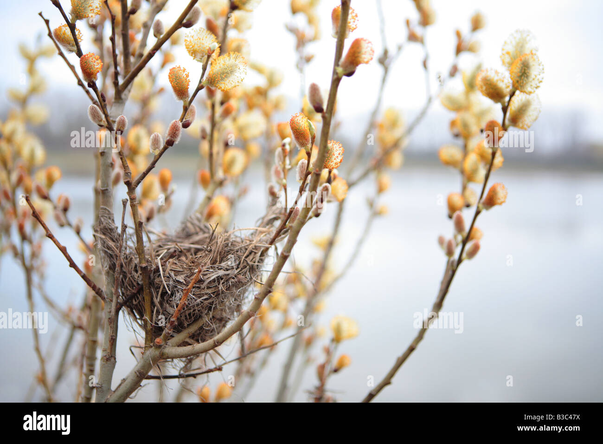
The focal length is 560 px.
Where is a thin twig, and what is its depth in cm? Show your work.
Pixel: (64, 250)
Edges: (25, 194), (102, 299)
Size in pixels = √((102 - 25)² + (299 - 194)²) = 130 px
Real size ≈ 7.1 cm
Distance = focal length × real size / size in pixels = 560 × 7.1 / 130 = 30.6 cm
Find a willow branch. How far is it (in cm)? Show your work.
Pixel: (444, 284)
Edges: (369, 400), (514, 93)
Size in pixels = √((514 - 369)² + (400 - 93)²) = 340 px
Real size ≈ 21.3 cm
Distance = focal length × real size / size in pixels = 560 × 21.3 / 340 = 35.1 cm
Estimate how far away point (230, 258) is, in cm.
33.5
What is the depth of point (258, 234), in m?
0.349
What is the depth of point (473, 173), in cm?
38.4
